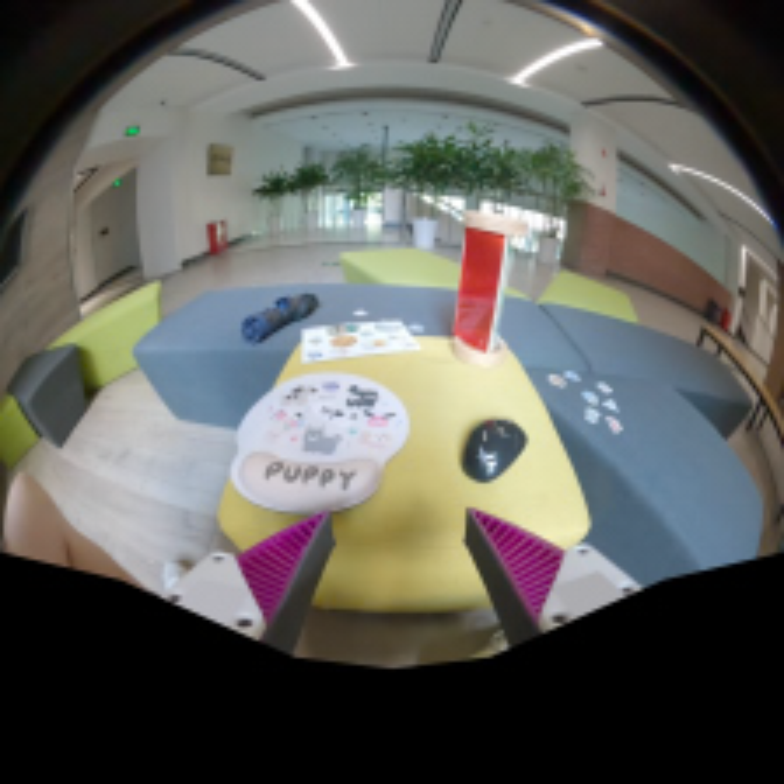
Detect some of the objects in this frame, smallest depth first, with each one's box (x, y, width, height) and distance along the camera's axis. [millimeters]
- black computer mouse: [462, 420, 66, 63]; 318 mm
- lime green bench: [539, 273, 98, 49]; 1200 mm
- lime green bench: [340, 248, 122, 42]; 1229 mm
- green potted plant: [528, 144, 64, 118]; 2877 mm
- green potted plant: [455, 122, 42, 88]; 2902 mm
- green potted plant: [392, 133, 70, 115]; 3010 mm
- red fire extinguisher box: [206, 220, 22, 36]; 4120 mm
- green potted plant: [329, 144, 56, 84]; 4974 mm
- green potted plant: [290, 164, 39, 64]; 4981 mm
- green potted plant: [252, 168, 38, 66]; 4986 mm

